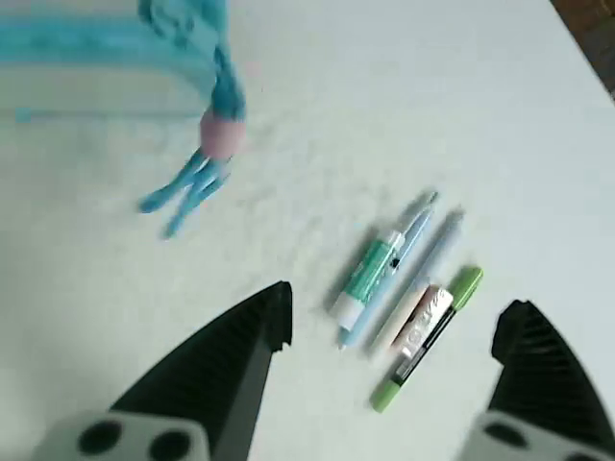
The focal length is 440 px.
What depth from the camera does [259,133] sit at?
12.67 inches

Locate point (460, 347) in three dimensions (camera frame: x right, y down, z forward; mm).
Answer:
(132, 103, 365)

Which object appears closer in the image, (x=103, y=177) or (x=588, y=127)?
(x=103, y=177)

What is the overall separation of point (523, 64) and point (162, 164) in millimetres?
321

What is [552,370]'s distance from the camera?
9.2cm

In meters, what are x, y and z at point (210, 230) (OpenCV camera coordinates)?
(-0.065, 0.004, 0.307)

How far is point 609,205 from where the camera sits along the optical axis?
415 mm

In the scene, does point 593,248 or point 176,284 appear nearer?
point 176,284

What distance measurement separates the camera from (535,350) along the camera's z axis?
0.325 ft

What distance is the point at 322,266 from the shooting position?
13.03 inches

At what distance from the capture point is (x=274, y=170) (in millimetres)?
324

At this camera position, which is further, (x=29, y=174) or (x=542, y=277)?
(x=542, y=277)

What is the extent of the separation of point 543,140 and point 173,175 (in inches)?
12.67

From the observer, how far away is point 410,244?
350mm

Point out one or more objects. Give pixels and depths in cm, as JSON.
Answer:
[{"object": "blue pen", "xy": [410, 235], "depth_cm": 35.0}, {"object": "beige stick", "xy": [414, 317], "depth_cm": 34.7}, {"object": "green marker", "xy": [466, 284], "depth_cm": 35.8}, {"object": "pale pen", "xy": [440, 253], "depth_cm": 35.4}, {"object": "green-and-white stick", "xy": [367, 274], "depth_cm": 32.6}]

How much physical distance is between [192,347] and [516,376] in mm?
72

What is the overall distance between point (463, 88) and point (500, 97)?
0.037m

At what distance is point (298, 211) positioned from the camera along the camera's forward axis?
1.076 feet
